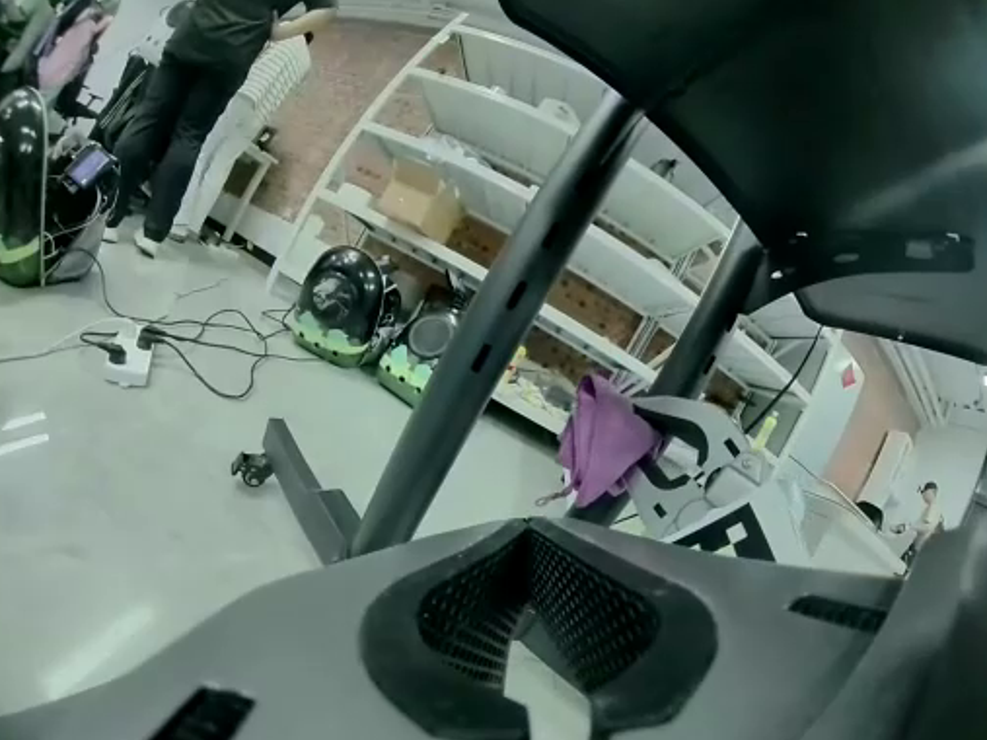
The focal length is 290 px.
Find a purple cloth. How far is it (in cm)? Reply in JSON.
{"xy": [604, 439], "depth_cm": 21.3}
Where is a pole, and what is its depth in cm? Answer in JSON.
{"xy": [501, 314], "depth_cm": 19.9}
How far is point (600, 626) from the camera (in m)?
0.07
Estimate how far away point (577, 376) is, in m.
1.96
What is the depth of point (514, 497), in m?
0.83
